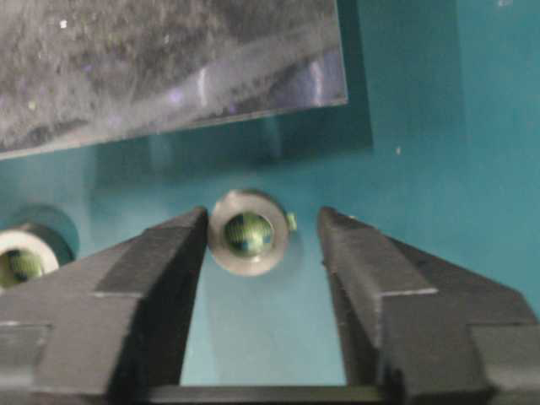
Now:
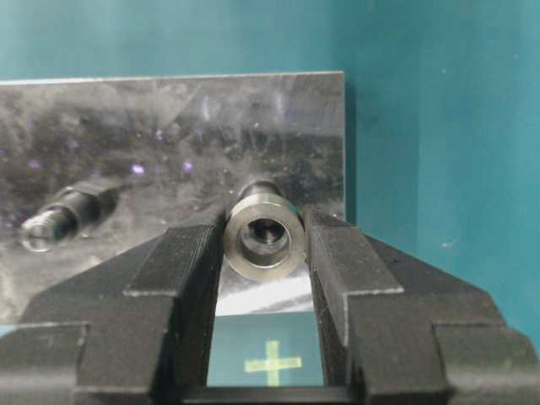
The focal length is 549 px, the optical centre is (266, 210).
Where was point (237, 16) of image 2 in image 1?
out of view
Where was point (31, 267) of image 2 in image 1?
out of view
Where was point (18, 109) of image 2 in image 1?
out of view
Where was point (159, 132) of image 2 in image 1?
out of view
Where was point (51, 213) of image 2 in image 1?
out of view
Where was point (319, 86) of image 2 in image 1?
out of view
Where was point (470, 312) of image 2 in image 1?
on the gripper
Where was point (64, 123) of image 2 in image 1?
out of view
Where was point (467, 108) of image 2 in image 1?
out of view
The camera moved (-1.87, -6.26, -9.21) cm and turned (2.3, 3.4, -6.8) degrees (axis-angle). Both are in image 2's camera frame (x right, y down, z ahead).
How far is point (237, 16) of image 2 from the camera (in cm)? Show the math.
Same point in image 1: out of view, so can't triangulate
Depth: about 23.5 cm
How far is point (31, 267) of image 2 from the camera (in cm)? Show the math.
Same point in image 1: out of view, so can't triangulate
Depth: about 22.4 cm
